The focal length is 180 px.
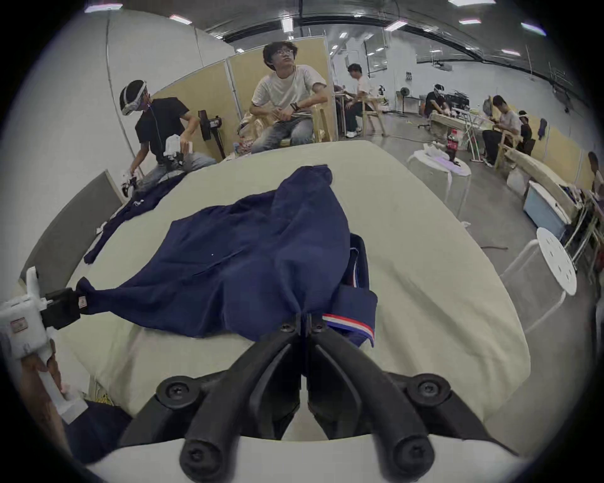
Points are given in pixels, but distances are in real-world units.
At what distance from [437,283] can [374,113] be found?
3.199 metres

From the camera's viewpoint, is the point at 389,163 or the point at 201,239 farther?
the point at 389,163

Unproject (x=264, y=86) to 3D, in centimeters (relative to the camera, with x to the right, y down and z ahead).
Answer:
(-29.1, -119.7, 101.3)

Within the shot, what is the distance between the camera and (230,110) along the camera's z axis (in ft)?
4.846

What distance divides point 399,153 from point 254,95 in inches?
72.27

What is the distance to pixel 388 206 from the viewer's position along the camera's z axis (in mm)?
397

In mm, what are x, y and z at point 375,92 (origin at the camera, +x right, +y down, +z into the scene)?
(1162, -2379, 2035)

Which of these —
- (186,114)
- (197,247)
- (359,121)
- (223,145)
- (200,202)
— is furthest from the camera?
(359,121)

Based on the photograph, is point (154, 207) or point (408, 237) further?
point (154, 207)

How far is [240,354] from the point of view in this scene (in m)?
0.212

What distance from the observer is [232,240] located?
0.357m

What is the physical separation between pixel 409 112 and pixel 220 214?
25.610ft

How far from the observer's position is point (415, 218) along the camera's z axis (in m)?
0.353

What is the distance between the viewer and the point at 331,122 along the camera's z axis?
4.389 ft

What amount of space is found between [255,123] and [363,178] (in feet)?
3.892

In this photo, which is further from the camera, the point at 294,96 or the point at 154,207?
the point at 294,96

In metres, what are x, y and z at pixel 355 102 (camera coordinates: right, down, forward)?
(0.866, -2.242, 2.225)

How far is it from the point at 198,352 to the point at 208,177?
0.825m

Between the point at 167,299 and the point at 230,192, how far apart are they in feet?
1.421

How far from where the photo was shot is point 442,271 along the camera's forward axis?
249 millimetres

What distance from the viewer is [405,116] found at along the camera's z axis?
4.652 meters

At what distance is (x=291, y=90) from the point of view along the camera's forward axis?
0.998m

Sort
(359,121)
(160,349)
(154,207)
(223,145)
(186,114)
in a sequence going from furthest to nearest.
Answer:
1. (359,121)
2. (223,145)
3. (186,114)
4. (154,207)
5. (160,349)
